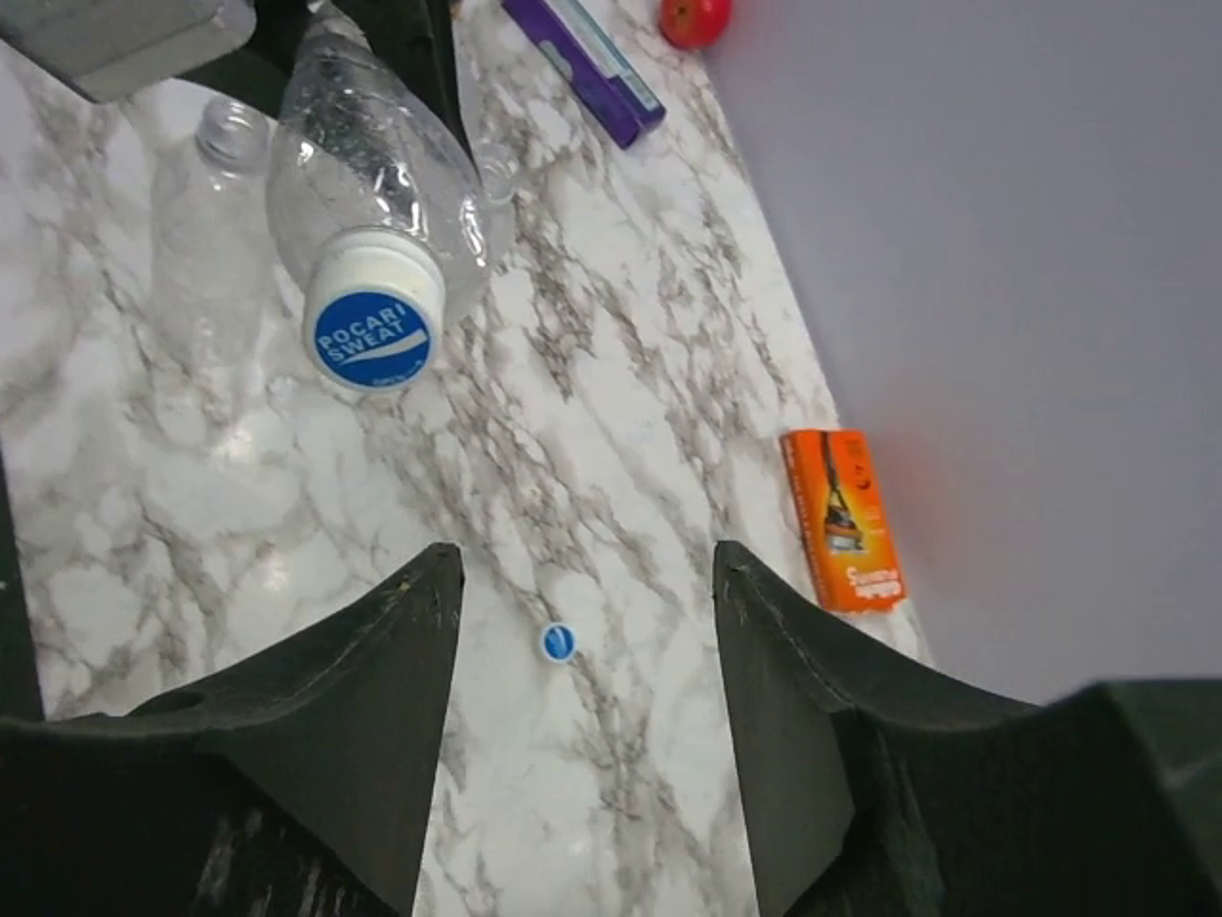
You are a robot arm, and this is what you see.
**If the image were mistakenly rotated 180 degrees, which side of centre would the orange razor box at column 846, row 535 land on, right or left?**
left

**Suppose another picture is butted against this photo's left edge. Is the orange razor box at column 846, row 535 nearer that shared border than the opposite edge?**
no

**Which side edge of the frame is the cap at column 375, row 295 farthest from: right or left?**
right

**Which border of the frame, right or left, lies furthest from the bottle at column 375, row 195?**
right

